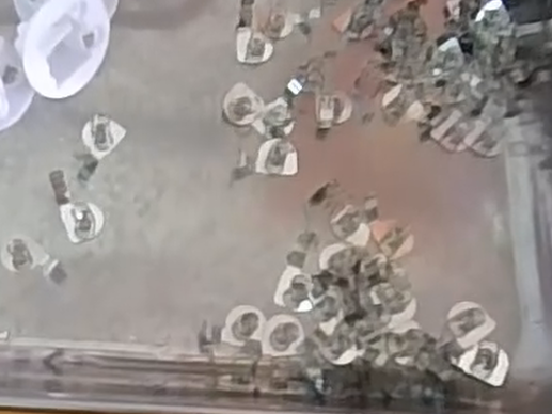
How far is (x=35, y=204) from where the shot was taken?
0.239 m

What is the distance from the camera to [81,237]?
0.239m

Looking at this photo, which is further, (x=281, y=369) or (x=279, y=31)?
(x=279, y=31)

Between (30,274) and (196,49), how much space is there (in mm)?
88

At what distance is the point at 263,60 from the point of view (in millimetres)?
270

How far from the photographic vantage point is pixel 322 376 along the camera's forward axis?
239mm

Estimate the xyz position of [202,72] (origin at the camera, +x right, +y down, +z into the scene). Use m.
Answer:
(-0.023, -0.042, 0.263)

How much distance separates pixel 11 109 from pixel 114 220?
1.85 inches

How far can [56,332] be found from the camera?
230 mm

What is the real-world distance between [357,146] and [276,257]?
4.6 cm

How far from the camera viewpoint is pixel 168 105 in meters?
0.257

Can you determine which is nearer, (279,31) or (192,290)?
(192,290)

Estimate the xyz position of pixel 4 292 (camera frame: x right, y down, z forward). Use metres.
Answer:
(-0.076, 0.024, 0.231)

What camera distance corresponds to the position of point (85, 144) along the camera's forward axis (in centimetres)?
24.9

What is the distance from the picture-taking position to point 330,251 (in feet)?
0.819

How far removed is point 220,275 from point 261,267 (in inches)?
0.47

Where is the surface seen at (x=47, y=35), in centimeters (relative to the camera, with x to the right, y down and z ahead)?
(-6.6, -5.0, 23.9)

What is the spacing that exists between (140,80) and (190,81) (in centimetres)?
1.6

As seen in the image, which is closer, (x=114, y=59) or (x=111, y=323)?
(x=111, y=323)

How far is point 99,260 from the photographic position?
238mm

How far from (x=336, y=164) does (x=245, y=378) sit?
0.070 metres
